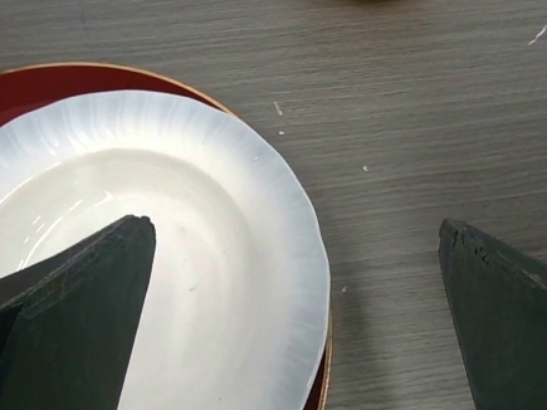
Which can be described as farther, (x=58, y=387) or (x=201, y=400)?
(x=201, y=400)

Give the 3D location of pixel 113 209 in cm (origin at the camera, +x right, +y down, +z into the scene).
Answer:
(-8.6, 0.2, 27.3)

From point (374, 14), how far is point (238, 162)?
16.1 centimetres

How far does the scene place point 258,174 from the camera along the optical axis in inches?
9.84

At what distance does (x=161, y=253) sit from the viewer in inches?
10.45

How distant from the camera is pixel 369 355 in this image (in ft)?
0.84

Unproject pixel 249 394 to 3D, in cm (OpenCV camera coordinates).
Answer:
(-1.0, 8.0, 21.7)

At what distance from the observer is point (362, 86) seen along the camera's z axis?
0.31m

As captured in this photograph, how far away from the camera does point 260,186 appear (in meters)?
0.25

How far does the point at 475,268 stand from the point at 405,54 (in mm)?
234

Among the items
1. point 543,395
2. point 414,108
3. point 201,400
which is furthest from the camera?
point 414,108

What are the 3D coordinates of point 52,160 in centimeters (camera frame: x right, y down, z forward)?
(-11.5, -2.4, 26.4)

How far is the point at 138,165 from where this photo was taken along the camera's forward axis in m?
0.27

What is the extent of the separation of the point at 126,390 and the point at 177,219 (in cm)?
8.5

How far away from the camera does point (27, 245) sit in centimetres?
26.5

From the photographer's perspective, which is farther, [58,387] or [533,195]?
[533,195]

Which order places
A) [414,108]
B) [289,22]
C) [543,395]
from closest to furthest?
[543,395] → [414,108] → [289,22]

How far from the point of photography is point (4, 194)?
25.9cm

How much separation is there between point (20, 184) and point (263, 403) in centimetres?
16.4

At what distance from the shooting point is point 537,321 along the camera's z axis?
88 millimetres

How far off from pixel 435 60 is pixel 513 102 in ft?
0.18

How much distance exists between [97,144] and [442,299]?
201 millimetres

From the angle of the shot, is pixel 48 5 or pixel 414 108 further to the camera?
pixel 48 5
